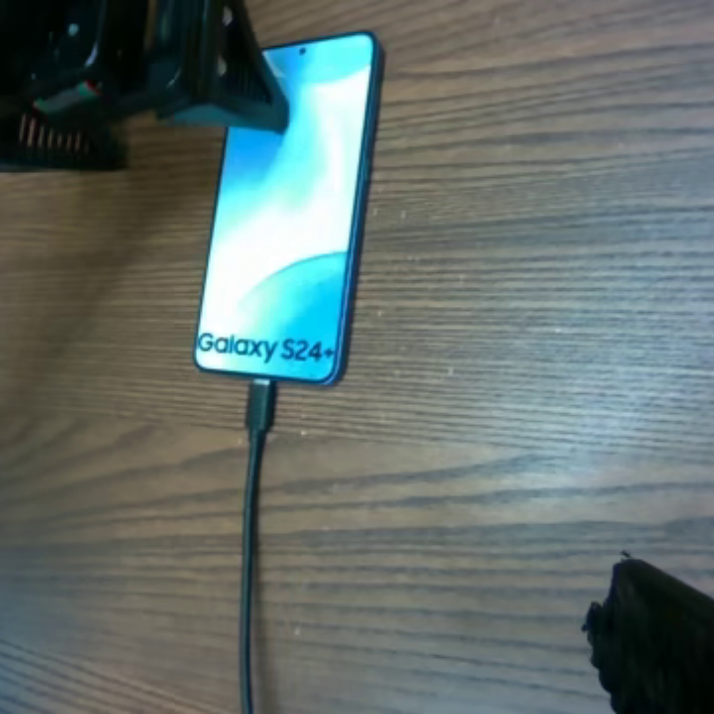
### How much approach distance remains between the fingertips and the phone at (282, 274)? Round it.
About 20 centimeters along the axis.

